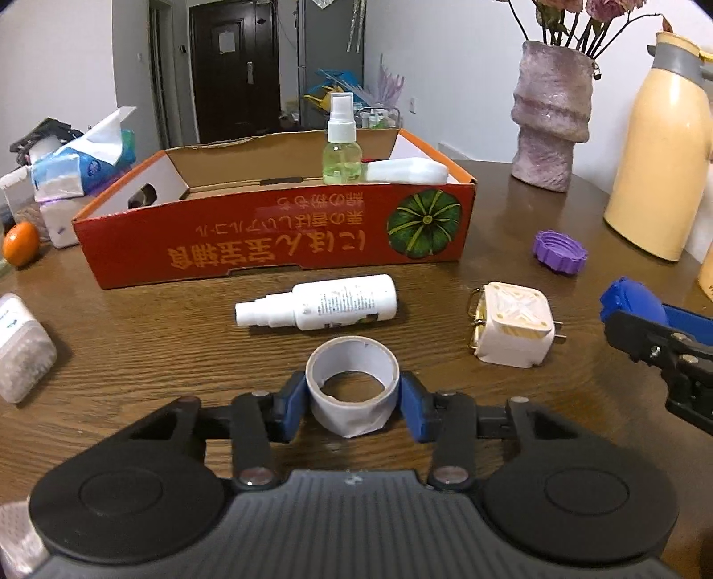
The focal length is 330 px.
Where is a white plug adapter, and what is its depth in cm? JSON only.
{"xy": [513, 330], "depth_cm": 16.5}
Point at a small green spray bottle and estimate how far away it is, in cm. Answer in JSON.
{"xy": [341, 145], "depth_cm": 23.8}
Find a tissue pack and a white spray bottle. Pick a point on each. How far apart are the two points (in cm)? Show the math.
Tissue pack: at (85, 156), depth ≈ 26.0 cm
White spray bottle: at (319, 303), depth ≈ 18.9 cm
Gap across the image ≈ 33.1 cm
Depth gap = 26.0 − 18.9 = 7.1 cm
Total distance = √(gap across the image² + depth gap²) = √(33.1² + 7.1²) = 33.9 cm
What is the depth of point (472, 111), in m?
1.048
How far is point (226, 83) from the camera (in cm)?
348.0
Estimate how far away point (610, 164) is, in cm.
53.3
